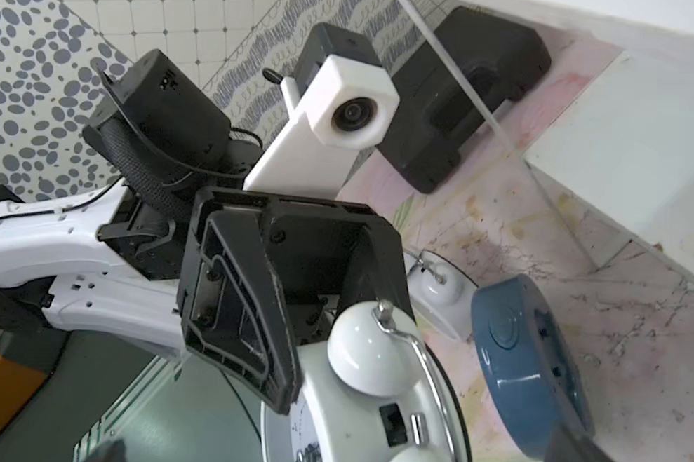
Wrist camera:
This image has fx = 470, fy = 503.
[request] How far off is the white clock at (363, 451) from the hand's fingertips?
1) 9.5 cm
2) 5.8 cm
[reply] 2) 5.8 cm
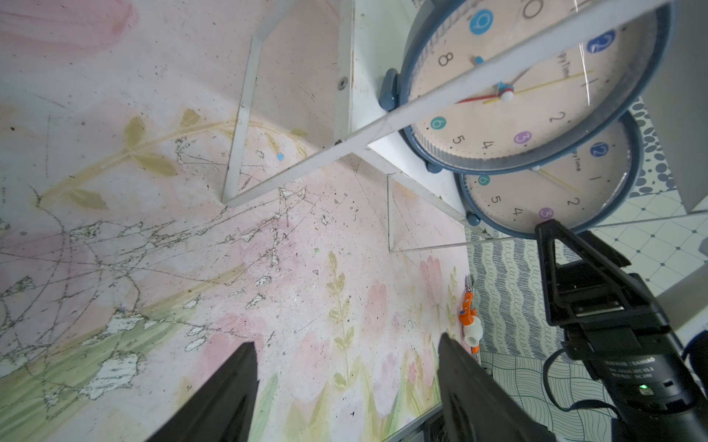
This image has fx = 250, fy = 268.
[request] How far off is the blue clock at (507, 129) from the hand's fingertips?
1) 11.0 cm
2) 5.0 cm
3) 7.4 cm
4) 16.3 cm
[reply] 4) 16.3 cm
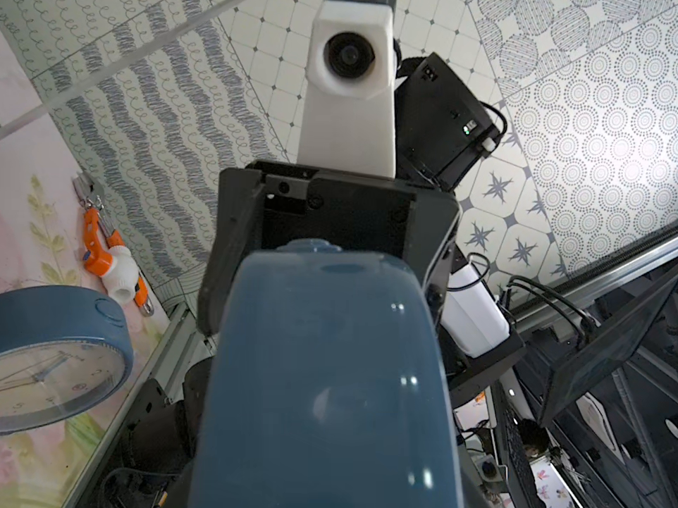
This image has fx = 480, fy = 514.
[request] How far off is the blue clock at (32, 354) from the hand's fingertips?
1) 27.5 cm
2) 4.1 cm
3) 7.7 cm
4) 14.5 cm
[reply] 1) 27.5 cm
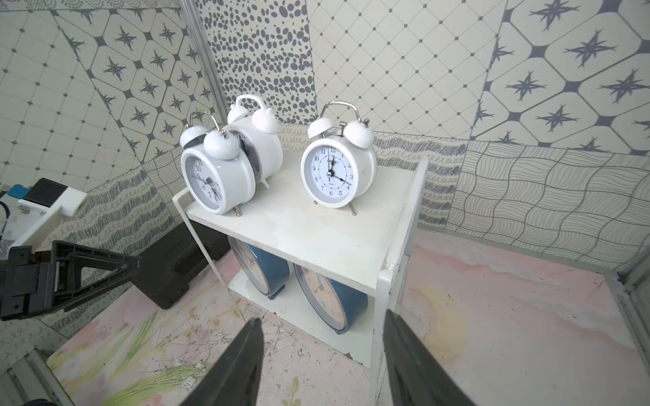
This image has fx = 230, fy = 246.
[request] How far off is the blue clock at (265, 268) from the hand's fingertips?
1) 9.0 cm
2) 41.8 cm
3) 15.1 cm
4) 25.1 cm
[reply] 4) 25.1 cm
